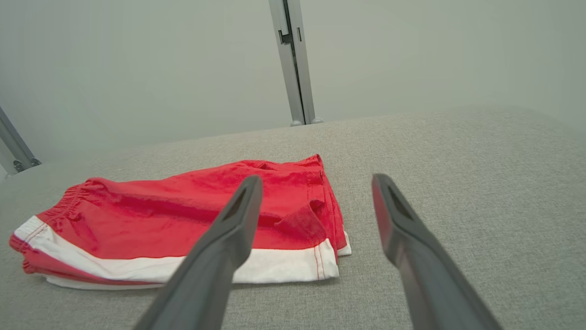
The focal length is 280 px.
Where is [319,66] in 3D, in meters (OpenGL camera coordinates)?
(0.077, 0.276, -0.781)

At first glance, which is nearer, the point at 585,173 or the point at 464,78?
the point at 585,173

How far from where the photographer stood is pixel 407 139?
391 millimetres

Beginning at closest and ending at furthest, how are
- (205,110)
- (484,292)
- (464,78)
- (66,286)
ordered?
1. (484,292)
2. (66,286)
3. (464,78)
4. (205,110)

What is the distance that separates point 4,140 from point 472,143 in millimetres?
1355

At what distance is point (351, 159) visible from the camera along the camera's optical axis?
36.8 centimetres

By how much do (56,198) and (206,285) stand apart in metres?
0.487

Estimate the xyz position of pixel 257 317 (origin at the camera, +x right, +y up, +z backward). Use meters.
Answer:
(-0.027, -0.116, -0.216)

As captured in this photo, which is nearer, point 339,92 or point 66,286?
point 66,286

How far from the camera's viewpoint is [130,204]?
0.319 meters

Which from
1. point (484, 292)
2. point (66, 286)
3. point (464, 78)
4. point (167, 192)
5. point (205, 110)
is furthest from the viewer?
point (205, 110)

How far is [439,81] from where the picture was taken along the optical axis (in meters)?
0.764

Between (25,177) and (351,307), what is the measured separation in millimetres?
649

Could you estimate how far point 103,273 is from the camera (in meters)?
0.250

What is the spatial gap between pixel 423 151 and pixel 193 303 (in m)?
0.354

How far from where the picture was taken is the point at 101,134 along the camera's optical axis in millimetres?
957

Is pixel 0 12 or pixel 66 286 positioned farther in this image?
pixel 0 12

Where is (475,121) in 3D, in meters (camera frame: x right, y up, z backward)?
(0.283, 0.068, -0.417)

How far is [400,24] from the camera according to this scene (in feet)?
2.305

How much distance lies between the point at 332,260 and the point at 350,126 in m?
0.295

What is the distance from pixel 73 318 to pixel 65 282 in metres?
0.046

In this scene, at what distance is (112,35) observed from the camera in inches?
31.13

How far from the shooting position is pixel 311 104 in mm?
840
